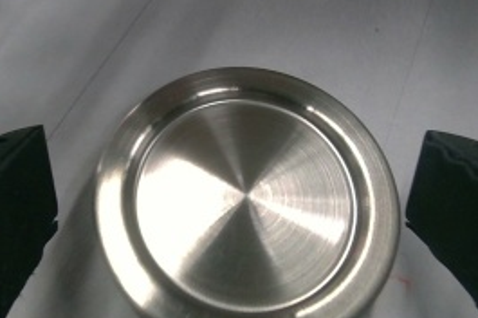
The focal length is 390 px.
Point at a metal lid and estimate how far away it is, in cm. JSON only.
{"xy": [248, 203], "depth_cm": 9.1}
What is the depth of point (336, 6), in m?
0.141
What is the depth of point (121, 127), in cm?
9.6
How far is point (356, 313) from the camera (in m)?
0.082
